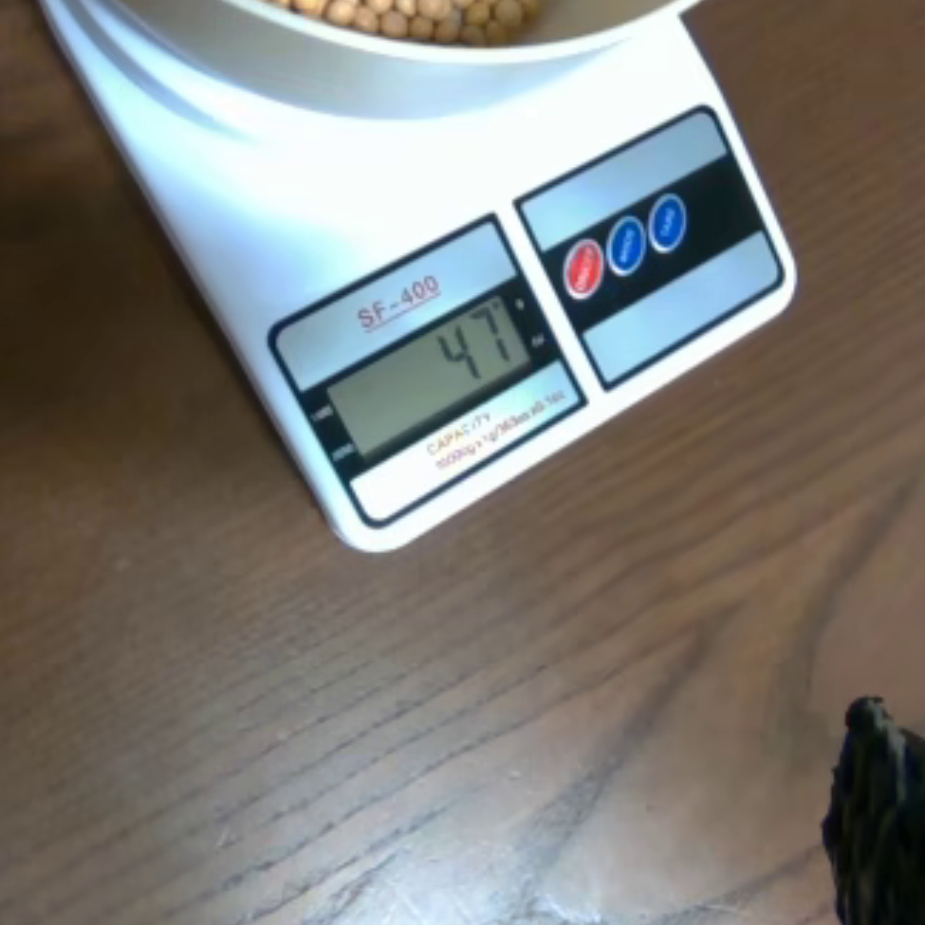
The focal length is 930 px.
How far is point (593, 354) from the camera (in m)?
0.242
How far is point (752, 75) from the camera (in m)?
0.284
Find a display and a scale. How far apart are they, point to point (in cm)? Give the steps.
Display: pixel (468, 351), depth ≈ 23.1 cm
Scale: pixel (473, 271), depth ≈ 23.2 cm
Offset across the image ≈ 2.0 cm
Depth offset = 23.2 - 23.1 = 0.1 cm
Distance = √(offset across the image² + depth offset²) = √(2.0² + 0.1²) = 2.0 cm
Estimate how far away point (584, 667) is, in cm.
24.8
